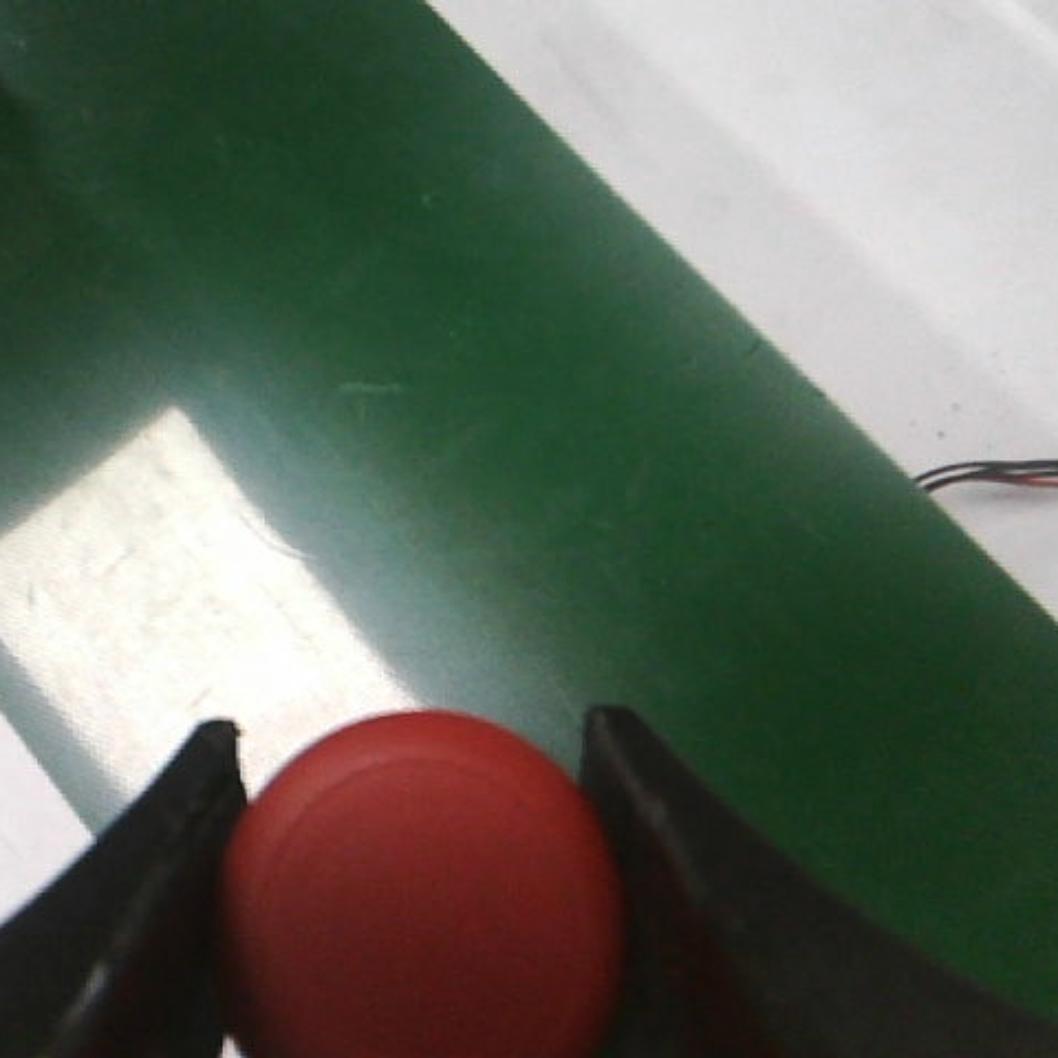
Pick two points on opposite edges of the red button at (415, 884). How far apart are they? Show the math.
Physical span ~ 3.5 cm
Edges: (223, 884), (618, 884)
Span in pixels = 618 - 223 = 395 px
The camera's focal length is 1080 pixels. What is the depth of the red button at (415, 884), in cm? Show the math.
Depth = focal length * physical span / span in pixels = 1080 * 3.5 / 395 = 9.6 cm
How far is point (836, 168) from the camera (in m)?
0.29
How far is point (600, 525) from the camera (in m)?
0.19
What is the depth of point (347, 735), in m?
0.10
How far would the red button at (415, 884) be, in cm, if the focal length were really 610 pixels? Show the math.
Depth = focal length * physical span / span in pixels = 610 * 3.5 / 395 = 5.4 cm
